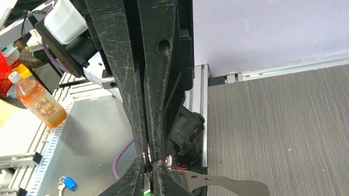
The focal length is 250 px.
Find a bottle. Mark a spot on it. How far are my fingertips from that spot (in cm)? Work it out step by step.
Where the fingertips would meet: at (148, 164), depth ≈ 14.9 cm
Bottle: at (40, 101), depth ≈ 73.0 cm
Forward = object depth - fingertip depth = 73.0 - 14.9 = 58.1 cm
Right of the fingertips ≈ -33.0 cm
Down from the fingertips ≈ -11.4 cm
Total distance = √(forward² + right² + down²) = √(58.1² + (-33.0)² + (-11.4)²) = 67.8 cm
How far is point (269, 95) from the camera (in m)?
0.601
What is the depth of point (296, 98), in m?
0.569
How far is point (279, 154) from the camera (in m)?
0.507
